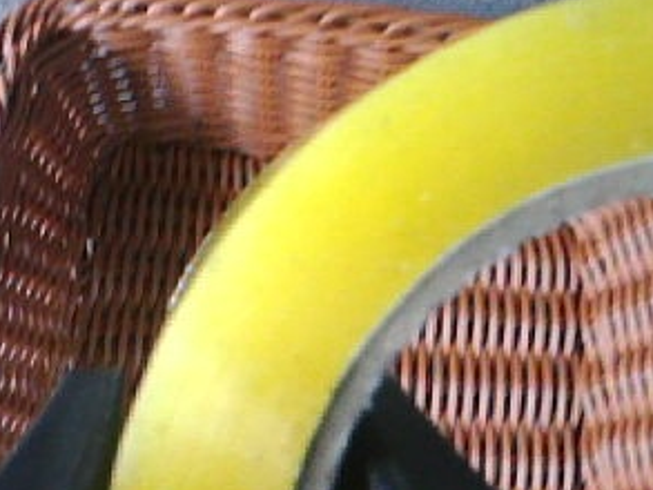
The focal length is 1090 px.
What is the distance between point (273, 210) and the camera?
3.55 inches

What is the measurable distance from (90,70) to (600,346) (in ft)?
0.635

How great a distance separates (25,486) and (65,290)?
0.302m

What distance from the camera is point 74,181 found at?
391 millimetres

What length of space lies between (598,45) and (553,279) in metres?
0.304

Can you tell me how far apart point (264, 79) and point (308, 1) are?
0.101 ft

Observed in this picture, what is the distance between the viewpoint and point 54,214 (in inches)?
15.11

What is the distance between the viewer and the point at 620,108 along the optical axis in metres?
0.091

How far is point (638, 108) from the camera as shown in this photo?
91mm

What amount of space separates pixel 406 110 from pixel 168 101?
0.997 feet

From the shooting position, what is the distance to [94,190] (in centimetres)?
39.4

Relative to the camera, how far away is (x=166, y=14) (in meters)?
0.356

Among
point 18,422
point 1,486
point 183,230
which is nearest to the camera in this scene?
point 1,486

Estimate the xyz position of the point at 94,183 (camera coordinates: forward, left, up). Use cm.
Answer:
(39.3, 8.5, 2.2)

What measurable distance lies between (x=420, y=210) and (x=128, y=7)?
0.940 feet

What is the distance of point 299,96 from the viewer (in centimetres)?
37.9

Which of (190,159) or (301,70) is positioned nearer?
(301,70)

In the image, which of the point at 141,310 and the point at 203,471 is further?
the point at 141,310

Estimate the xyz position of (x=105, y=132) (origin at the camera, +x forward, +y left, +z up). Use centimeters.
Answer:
(39.6, 8.1, 4.1)

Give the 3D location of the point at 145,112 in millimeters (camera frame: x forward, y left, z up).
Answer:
(390, 65, 48)

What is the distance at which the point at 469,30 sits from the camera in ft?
1.193

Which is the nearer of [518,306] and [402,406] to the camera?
[402,406]

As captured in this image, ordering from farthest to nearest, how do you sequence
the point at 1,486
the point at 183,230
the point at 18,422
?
the point at 183,230
the point at 18,422
the point at 1,486
